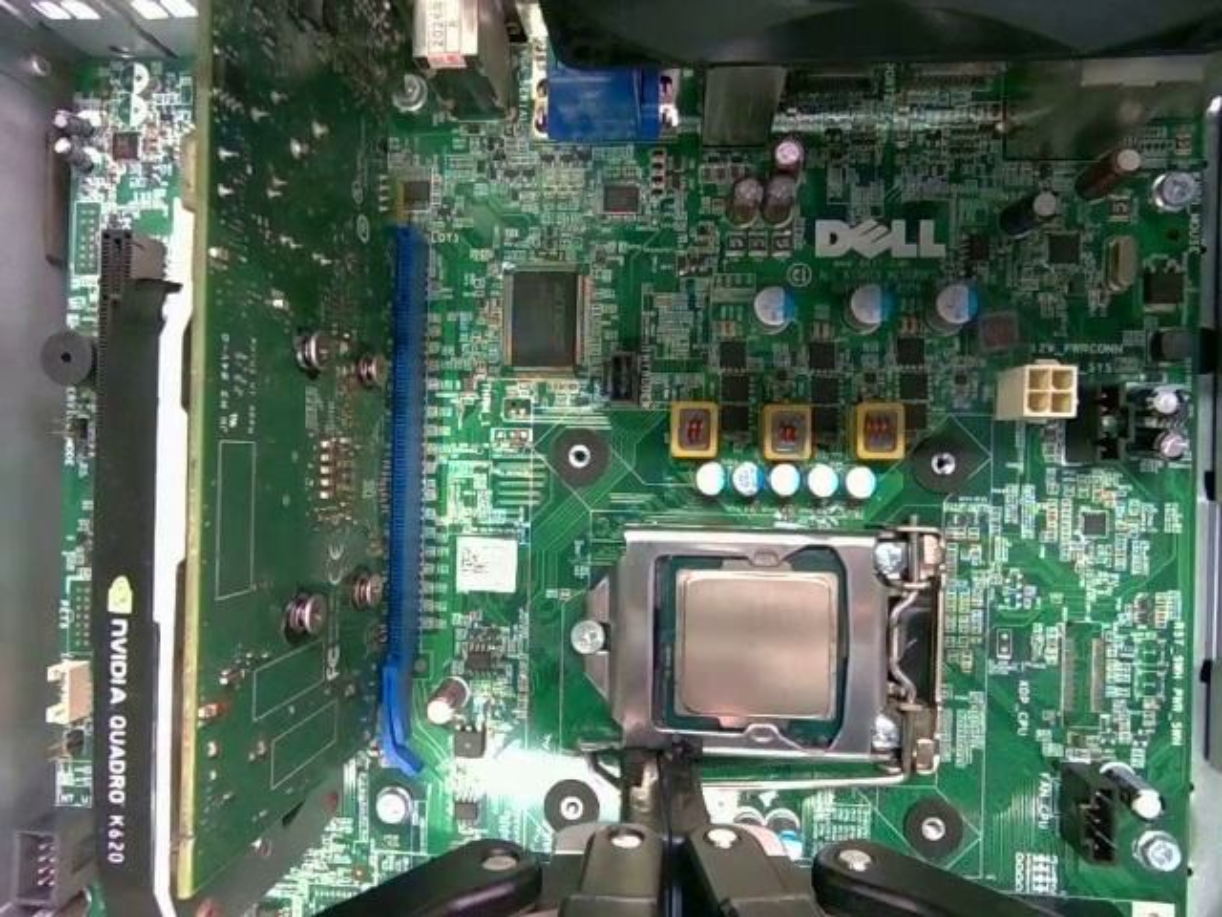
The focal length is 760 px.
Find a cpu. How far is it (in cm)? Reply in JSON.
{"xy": [762, 648], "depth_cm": 15.3}
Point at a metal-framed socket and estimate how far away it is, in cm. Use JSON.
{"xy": [898, 660], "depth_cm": 15.3}
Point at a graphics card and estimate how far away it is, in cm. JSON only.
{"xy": [270, 480], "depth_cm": 10.8}
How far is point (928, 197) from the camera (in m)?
0.155
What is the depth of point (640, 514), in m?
0.161
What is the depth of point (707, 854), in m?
0.101
